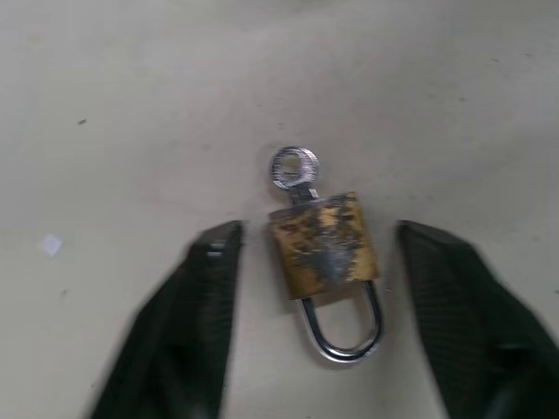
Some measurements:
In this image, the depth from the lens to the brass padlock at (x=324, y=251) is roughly 4 inches.
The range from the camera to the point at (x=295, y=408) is 4 inches.
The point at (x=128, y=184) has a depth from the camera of 4 inches.
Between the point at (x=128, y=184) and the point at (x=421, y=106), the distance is 3 inches.
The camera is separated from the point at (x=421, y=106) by 4 inches.
